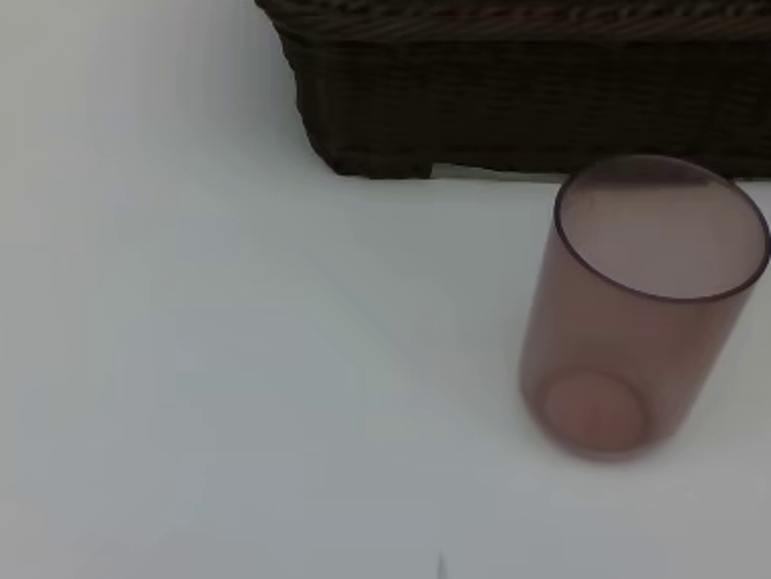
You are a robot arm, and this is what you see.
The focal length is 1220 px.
Operator: What would a ruler say the mauve cup is, lengthwise, in cm? Tell me briefly.
Robot: Best guess, 10.5 cm.
Operator: Determine the physical width of the mauve cup. [cm] Tell me briefly.
Robot: About 6.5 cm across.
Operator: Report the depth value at the mauve cup. [cm] Tell me briefly.
Robot: Roughly 42.5 cm from the viewpoint.
